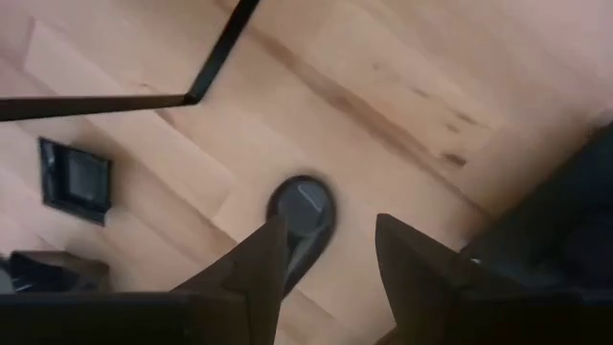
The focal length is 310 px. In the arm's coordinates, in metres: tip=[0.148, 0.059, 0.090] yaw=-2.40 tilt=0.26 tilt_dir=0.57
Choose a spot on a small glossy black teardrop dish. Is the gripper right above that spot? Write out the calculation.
Small glossy black teardrop dish: pixel (302, 213)
Spot straight below the gripper: (359, 156)
Error right in the picture ≈ -0.038 m
Error up in the picture ≈ -0.043 m
Picture right, in the arm's axes = (cos(yaw), sin(yaw)) = (cos(-2.40), sin(-2.40)) = (-0.737, -0.675)
Picture up, in the arm's axes = (-sin(yaw), cos(yaw)) = (0.675, -0.737)
Move = error right × picture right + error up × picture up = -0.038 × (-0.737, -0.675) + (-0.043) × (0.675, -0.737) = (-0.001, 0.057) m
Goal = tip + move = (0.148, 0.059) + (-0.001, 0.057) = (0.147, 0.116) m
Length of the move = √((-0.001)² + 0.057²) = 0.057 m
Lined up (within 0.02 m)? 0.057 ≥ 0.02, so no
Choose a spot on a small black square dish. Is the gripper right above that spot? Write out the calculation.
Small black square dish: pixel (78, 179)
Spot straight below the gripper: (359, 156)
Error right in the picture ≈ -0.224 m
Error up in the picture ≈ -0.030 m
Picture right, in the arm's axes = (cos(yaw), sin(yaw)) = (cos(-2.40), sin(-2.40)) = (-0.737, -0.675)
Picture up, in the arm's axes = (-sin(yaw), cos(yaw)) = (0.675, -0.737)
Move = error right × picture right + error up × picture up = -0.224 × (-0.737, -0.675) + (-0.030) × (0.675, -0.737) = (0.145, 0.173) m
Goal = tip + move = (0.148, 0.059) + (0.145, 0.173) = (0.293, 0.232) m
Length of the move = √(0.145² + 0.173²) = 0.226 m
Lined up (within 0.02 m)? 0.226 ≥ 0.02, so no
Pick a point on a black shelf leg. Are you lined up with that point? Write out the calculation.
Black shelf leg: pixel (222, 53)
Spot straight below the gripper: (359, 156)
Error right in the picture ≈ -0.093 m
Error up in the picture ≈ 0.065 m
Picture right, in the arm's axes = (cos(yaw), sin(yaw)) = (cos(-2.40), sin(-2.40)) = (-0.737, -0.675)
Picture up, in the arm's axes = (-sin(yaw), cos(yaw)) = (0.675, -0.737)
Move = error right × picture right + error up × picture up = -0.093 × (-0.737, -0.675) + 0.065 × (0.675, -0.737) = (0.112, 0.015) m
Goal = tip + move = (0.148, 0.059) + (0.112, 0.015) = (0.260, 0.074) m
Length of the move = √(0.112² + 0.015²) = 0.113 m
Lined up (within 0.02 m)? 0.113 ≥ 0.02, so no
